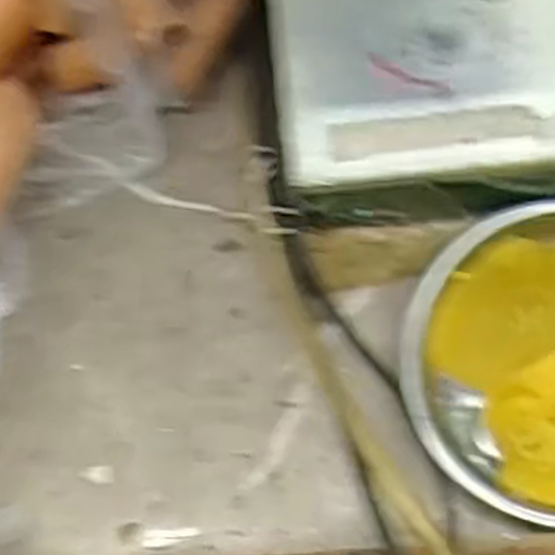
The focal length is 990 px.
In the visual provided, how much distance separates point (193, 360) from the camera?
16.39 inches

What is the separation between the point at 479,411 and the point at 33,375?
0.185m

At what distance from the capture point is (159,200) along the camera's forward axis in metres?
0.434

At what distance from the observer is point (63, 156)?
437 mm

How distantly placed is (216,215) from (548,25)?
0.154 m

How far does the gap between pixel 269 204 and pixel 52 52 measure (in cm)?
11.2

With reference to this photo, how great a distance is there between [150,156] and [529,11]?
164mm

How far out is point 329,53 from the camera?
1.330ft

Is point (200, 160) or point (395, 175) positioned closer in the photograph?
point (395, 175)

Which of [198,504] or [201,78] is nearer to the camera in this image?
[198,504]

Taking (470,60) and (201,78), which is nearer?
(470,60)

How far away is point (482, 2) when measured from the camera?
410mm

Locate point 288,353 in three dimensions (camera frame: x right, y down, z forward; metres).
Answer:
(0.005, 0.032, 0.417)

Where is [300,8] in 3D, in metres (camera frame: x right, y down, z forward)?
(0.009, -0.106, 0.412)

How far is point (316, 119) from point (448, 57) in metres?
0.058

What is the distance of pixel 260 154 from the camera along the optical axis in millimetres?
428

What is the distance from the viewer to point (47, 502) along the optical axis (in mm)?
393

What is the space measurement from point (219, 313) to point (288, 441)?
0.204ft

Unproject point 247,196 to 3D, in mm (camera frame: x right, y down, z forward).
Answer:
(-13, -34, 427)

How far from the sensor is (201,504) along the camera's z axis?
39.7cm

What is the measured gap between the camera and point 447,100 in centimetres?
39.8
